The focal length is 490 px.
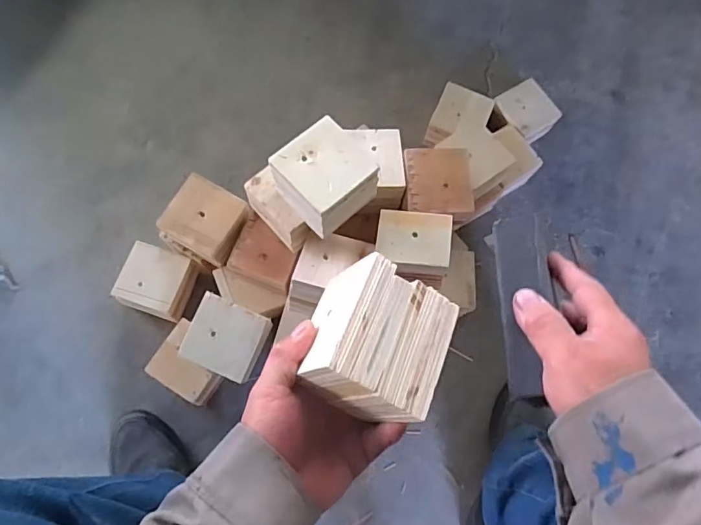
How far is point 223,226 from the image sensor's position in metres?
0.70

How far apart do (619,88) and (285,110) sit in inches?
26.30

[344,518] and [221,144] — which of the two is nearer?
[344,518]

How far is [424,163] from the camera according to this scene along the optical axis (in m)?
0.66

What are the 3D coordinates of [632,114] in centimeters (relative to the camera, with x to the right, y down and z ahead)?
(55.3, -29.0, 97.1)

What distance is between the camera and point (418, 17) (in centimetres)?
102.9

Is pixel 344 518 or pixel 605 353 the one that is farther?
pixel 344 518

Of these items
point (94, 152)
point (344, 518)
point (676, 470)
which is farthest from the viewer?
point (94, 152)

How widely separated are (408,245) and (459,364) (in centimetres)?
28.0

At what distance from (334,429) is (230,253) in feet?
1.25

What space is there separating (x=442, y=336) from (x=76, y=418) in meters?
0.67

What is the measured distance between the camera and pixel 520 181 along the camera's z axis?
0.86 meters

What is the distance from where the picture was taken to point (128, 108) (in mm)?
948

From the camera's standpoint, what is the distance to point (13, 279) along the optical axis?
83.8 centimetres

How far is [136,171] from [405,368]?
2.488 feet

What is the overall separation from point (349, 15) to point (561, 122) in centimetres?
48.4

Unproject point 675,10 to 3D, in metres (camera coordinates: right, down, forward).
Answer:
(0.693, -0.538, 1.054)

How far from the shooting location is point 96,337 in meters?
0.81

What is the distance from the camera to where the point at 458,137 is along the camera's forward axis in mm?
772

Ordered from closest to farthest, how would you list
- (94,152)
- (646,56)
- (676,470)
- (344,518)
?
(676,470)
(344,518)
(94,152)
(646,56)

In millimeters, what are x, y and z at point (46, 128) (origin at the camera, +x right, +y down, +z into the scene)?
(-563, -249, 918)

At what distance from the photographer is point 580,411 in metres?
0.32

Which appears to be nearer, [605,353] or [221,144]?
[605,353]
